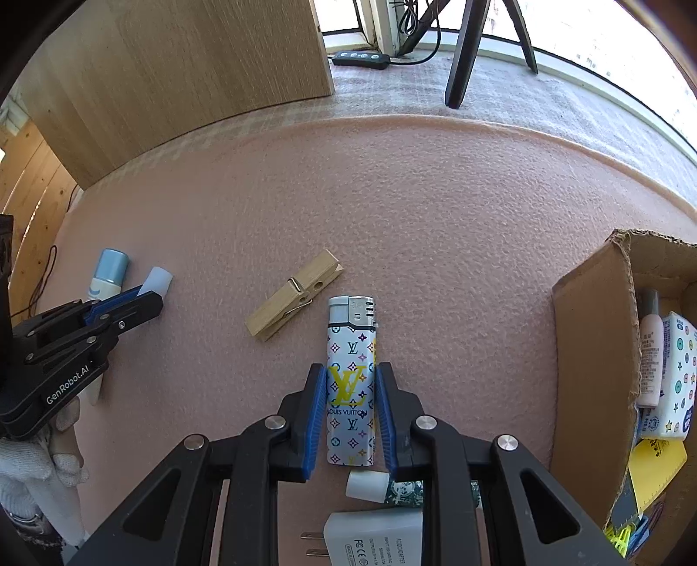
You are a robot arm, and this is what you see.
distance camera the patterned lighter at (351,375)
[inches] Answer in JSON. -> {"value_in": 4.5}
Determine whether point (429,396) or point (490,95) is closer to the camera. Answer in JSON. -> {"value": "point (429,396)"}
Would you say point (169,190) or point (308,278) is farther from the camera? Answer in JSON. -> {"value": "point (169,190)"}
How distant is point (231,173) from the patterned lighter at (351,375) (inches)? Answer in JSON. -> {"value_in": 7.3}
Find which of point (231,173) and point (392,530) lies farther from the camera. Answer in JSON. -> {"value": "point (231,173)"}
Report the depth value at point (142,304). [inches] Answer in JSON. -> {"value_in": 5.7}
